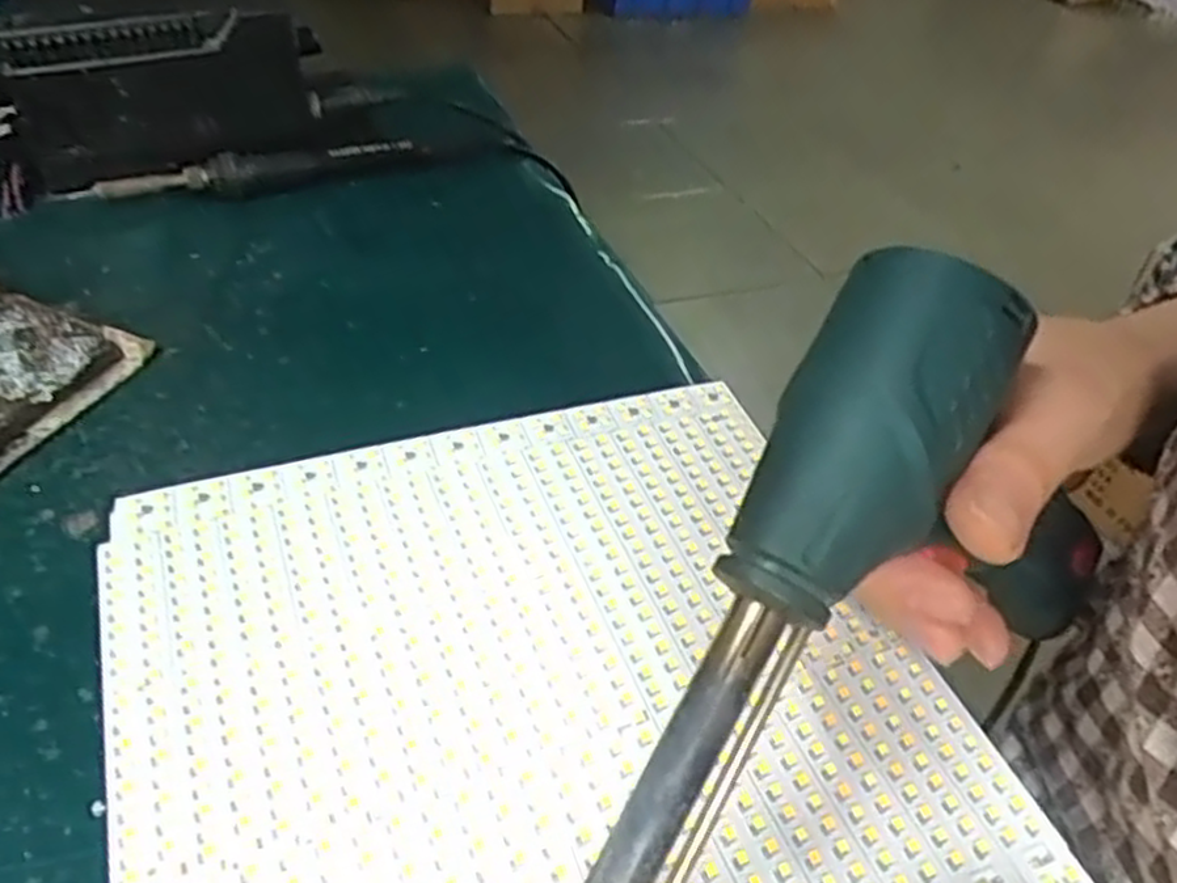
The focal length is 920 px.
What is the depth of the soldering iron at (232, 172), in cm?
51.4
